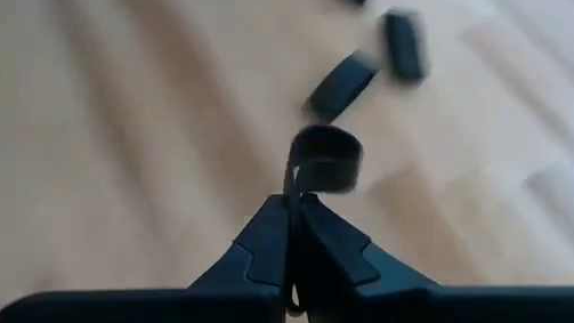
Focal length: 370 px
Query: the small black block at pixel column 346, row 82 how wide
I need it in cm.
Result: Just about 2.3 centimetres.
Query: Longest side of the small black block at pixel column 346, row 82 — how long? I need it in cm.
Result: Roughly 4.9 centimetres at its longest.
